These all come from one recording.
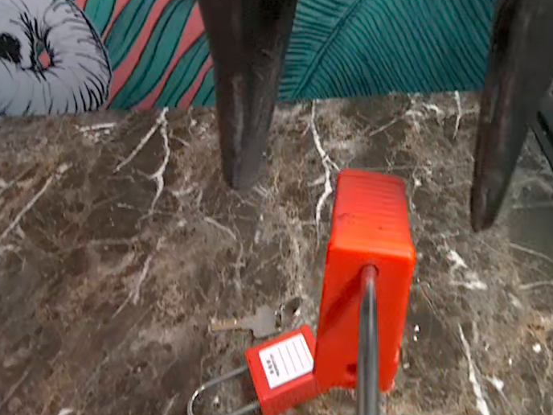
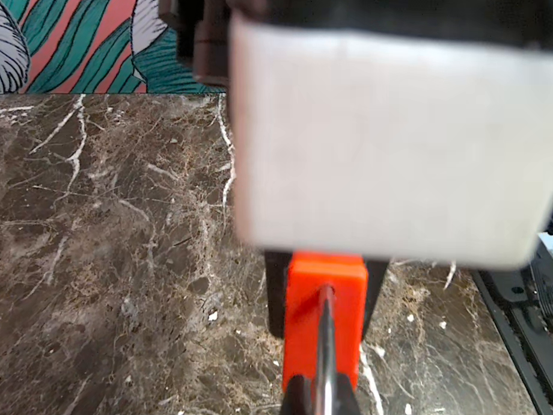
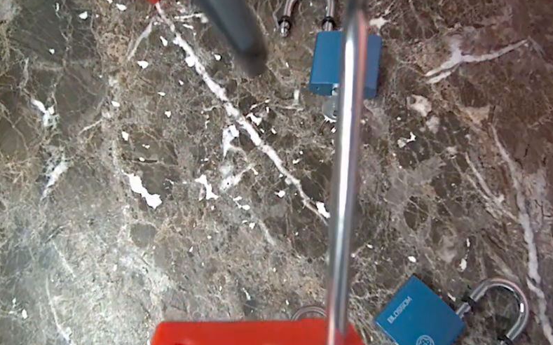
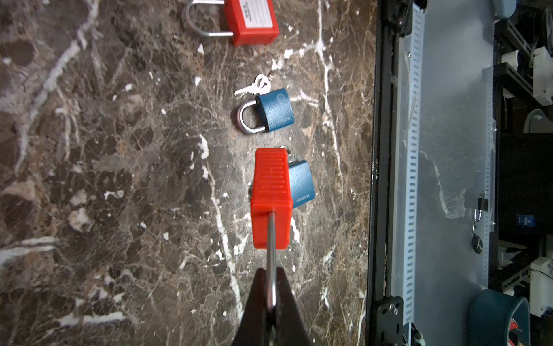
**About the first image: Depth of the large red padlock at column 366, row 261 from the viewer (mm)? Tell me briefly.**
Close to 122 mm.

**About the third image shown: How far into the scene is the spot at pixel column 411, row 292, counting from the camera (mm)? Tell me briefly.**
It's roughly 271 mm from the lens.

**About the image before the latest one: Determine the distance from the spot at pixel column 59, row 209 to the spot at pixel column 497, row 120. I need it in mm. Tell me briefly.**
About 296 mm apart.

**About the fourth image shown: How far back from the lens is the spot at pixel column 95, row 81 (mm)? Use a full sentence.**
The camera is 146 mm from the spot at pixel column 95, row 81.

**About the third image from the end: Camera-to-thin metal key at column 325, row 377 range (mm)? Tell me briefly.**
86 mm from the camera.

